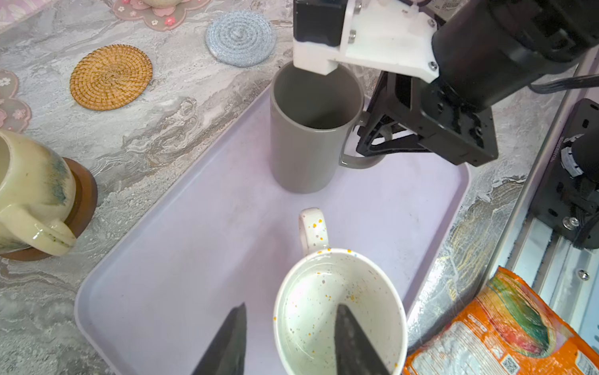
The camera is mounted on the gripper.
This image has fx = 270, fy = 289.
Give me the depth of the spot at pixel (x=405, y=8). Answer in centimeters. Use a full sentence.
Seen from the camera, the spot at pixel (x=405, y=8) lies at a depth of 17.0 cm.
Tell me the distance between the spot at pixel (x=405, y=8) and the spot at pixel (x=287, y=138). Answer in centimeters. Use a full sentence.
A straight line from the spot at pixel (x=405, y=8) to the spot at pixel (x=287, y=138) would be 12.5 cm long.
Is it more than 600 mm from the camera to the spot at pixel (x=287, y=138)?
Nope
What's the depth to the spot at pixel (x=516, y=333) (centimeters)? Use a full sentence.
From the viewpoint of this photo, the spot at pixel (x=516, y=333) is 25.3 cm away.
